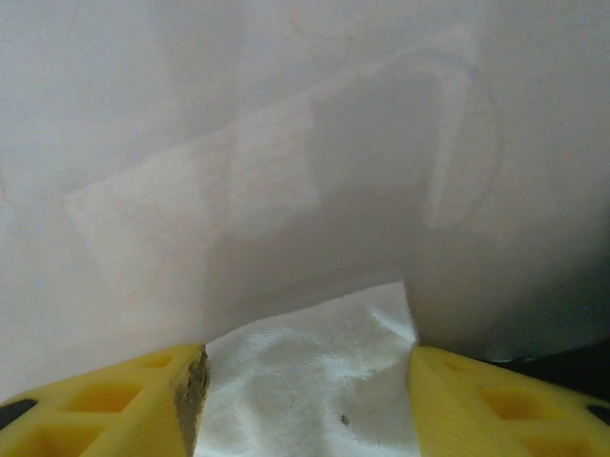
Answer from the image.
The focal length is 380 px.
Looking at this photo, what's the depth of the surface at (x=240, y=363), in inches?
3.7
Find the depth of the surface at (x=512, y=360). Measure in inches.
3.5
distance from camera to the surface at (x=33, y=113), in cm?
9.4
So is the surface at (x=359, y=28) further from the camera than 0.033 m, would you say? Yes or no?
Yes.
